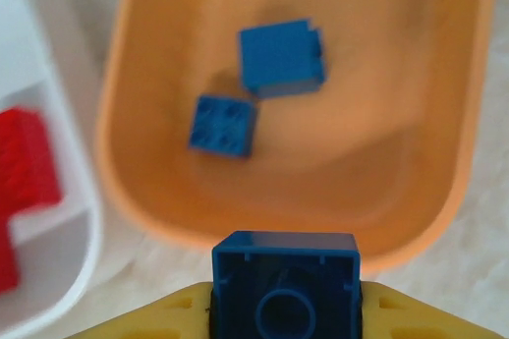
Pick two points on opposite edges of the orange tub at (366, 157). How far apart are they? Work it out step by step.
Real size ≈ 16.3 cm
Edge pixels: (113, 49), (479, 101)
Size in pixels = √((479 − 113)² + (101 − 49)²) = 370 px
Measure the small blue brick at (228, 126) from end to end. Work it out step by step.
Real size ≈ 3.4 cm
Edge pixels: (194, 120), (253, 131)
Size in pixels = √((253 − 194)² + (131 − 120)²) = 60 px
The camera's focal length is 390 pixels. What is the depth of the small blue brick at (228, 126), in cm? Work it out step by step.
Depth = focal length × real size / size in pixels = 390 × 3.4 / 60 = 22.1 cm
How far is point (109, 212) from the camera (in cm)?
18.3
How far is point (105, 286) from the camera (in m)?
0.24
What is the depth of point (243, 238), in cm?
8.5
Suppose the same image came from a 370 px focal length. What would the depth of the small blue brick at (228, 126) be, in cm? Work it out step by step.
Depth = focal length × real size / size in pixels = 370 × 3.4 / 60 = 21.0 cm
